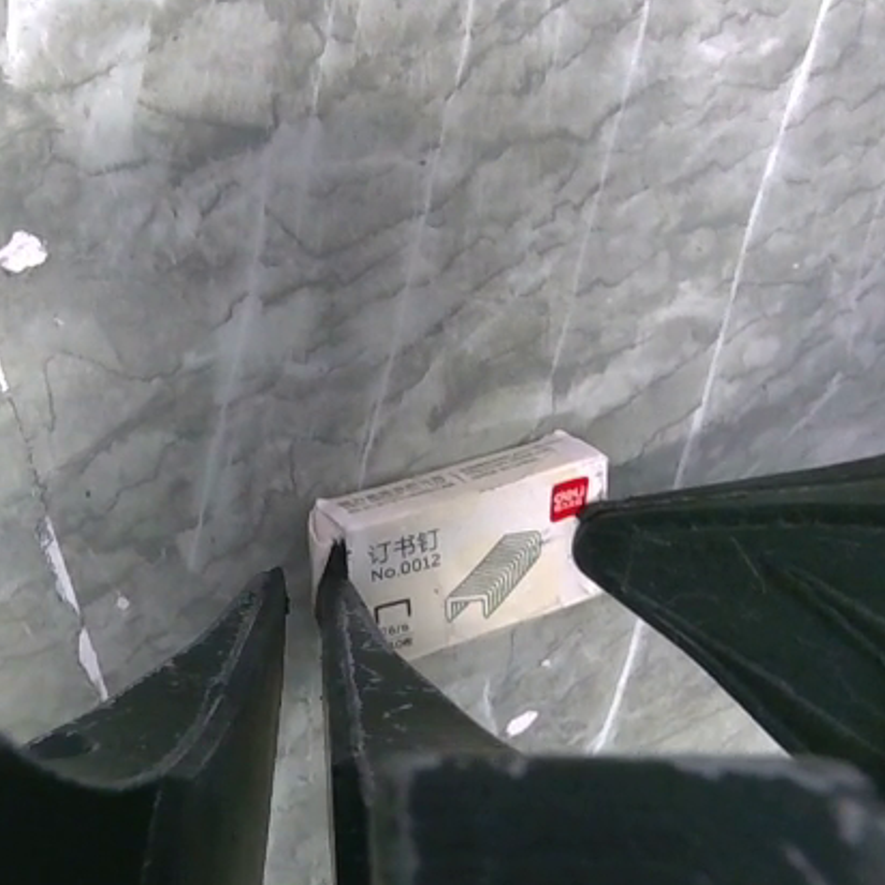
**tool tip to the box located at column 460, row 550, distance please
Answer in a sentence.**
The gap between the jaw tips and the box located at column 460, row 550 is about 3.0 cm.

